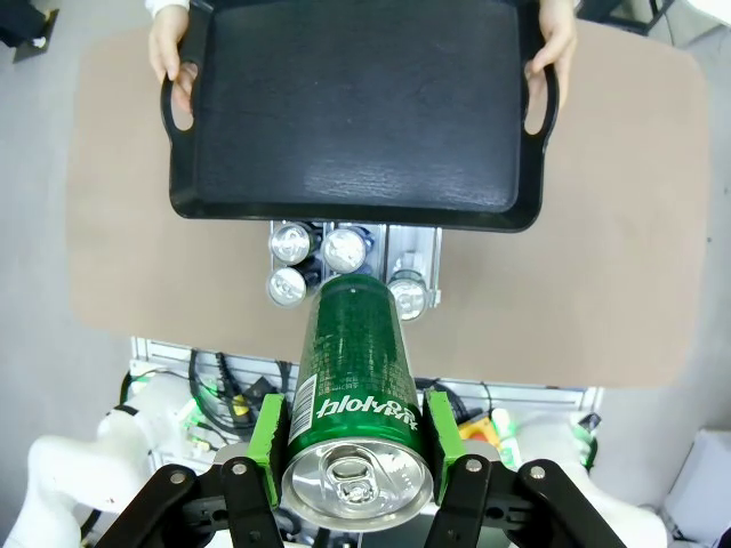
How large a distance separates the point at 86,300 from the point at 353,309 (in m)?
0.771

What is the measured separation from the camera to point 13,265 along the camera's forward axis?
5.894 feet

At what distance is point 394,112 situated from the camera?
1.295 feet

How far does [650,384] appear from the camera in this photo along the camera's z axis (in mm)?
596

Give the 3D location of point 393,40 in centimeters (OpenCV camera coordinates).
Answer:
(2.8, -25.3, 37.9)

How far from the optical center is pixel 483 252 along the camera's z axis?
595 millimetres

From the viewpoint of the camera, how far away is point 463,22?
0.366 metres

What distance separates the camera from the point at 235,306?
2.170ft

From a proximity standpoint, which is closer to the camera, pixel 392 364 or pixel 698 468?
pixel 392 364

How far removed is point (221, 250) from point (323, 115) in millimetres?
330

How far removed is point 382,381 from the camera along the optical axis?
5.20 inches

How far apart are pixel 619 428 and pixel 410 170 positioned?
1.751 m

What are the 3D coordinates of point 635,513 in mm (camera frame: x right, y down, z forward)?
(380, 321, 436)

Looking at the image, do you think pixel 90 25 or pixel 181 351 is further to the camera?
pixel 90 25

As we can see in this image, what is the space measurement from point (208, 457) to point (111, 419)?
29.3 cm

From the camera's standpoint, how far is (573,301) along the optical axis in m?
0.591

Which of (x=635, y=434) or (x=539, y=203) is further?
(x=635, y=434)

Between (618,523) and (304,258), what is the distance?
0.554 m

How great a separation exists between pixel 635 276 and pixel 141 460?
0.886 metres

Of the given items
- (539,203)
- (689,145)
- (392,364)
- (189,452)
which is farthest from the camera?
(189,452)

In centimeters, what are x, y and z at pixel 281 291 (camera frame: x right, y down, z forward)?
(-10.6, 0.8, 51.3)

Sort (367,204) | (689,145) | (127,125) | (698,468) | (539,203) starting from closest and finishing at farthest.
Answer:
(539,203), (367,204), (689,145), (127,125), (698,468)

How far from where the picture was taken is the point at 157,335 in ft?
2.281
